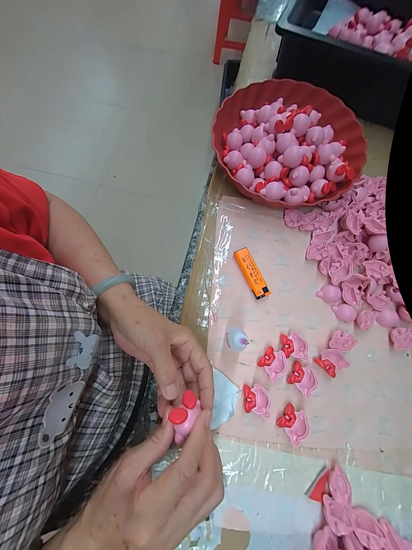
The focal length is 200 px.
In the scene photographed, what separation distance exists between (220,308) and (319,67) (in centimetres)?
58.3

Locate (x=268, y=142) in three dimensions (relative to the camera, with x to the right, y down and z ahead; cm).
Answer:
(10.0, -21.3, 32.4)

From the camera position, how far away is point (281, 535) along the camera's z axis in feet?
0.767

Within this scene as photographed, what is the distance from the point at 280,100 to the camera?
37.2 cm

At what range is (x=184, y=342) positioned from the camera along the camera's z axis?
0.229m

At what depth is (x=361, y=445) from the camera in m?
0.260

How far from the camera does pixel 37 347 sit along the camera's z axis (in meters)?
0.153

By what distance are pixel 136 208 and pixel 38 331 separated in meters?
1.287

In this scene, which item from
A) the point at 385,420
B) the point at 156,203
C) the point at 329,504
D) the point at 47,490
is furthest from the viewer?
the point at 156,203

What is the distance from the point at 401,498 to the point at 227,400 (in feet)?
0.779

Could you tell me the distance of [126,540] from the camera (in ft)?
0.481

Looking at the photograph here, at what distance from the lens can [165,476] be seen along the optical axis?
0.523ft

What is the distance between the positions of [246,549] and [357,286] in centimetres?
35.1

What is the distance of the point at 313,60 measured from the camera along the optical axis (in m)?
0.434

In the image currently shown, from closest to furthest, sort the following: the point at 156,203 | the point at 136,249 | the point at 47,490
the point at 47,490, the point at 156,203, the point at 136,249

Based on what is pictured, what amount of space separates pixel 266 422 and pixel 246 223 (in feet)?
0.946

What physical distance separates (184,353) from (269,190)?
259mm

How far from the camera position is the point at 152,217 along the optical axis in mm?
1342

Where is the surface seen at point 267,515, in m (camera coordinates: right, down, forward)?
(0.072, 0.282, 0.238)

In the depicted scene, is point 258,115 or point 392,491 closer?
point 392,491

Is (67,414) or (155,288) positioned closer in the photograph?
(67,414)

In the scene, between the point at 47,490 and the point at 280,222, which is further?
the point at 280,222

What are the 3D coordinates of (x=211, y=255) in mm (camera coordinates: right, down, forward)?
(8, -31, 323)
